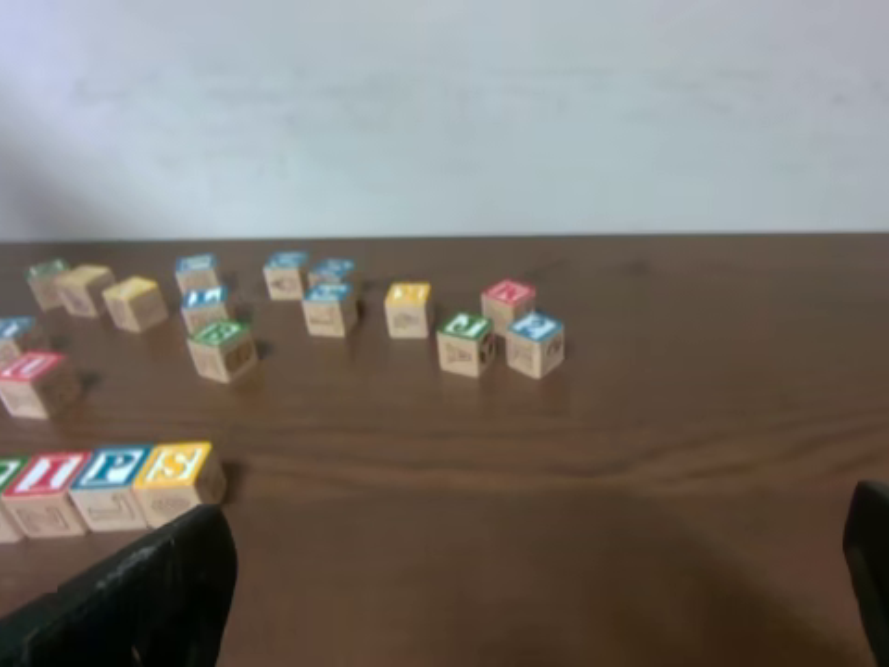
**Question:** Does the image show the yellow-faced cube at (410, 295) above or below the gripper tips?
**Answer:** above

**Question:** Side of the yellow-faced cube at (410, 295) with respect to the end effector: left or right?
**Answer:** left

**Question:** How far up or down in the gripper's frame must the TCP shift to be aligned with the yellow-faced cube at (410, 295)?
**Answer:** down: 4 in

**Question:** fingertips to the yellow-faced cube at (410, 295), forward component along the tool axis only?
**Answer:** around 14 in

